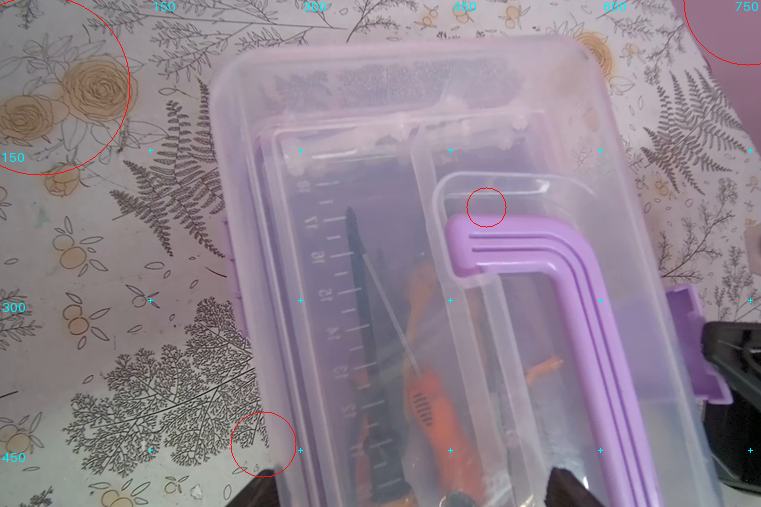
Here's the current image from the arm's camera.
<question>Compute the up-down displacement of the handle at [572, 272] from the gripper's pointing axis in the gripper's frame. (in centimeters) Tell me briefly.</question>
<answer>Estimate: 4.4 cm up.</answer>
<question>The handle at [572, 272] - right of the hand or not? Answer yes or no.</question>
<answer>Yes.</answer>
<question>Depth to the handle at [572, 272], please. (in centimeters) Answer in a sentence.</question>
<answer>Its depth is about 11.2 cm.</answer>
